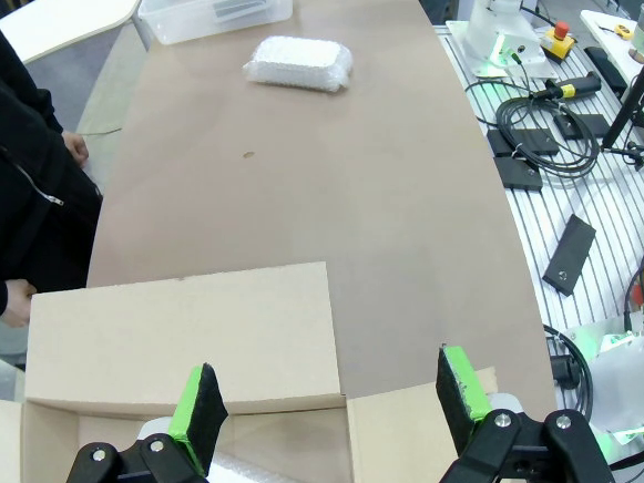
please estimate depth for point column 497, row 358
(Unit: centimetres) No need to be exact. I'd say 42 cm.
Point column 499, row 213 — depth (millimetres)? Its depth is about 507 mm.
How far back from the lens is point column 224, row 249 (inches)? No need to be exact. Estimated at 20 in.
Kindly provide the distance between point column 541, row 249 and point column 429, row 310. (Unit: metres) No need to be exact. That's roughly 0.32 m.
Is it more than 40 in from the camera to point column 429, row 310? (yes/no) no
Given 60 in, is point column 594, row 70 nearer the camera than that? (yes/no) yes
